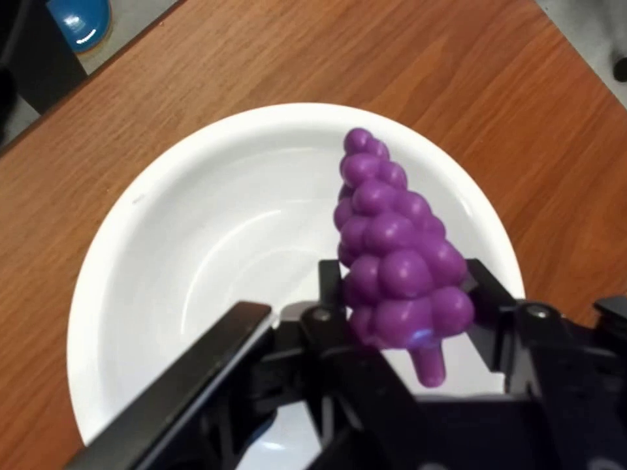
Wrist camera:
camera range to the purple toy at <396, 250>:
13.8 cm.
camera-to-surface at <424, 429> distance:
7.6 cm.
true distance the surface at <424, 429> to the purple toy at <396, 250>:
6.7 cm.
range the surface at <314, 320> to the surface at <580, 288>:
29.8 cm.
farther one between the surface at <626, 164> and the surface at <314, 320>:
The surface at <626, 164>.
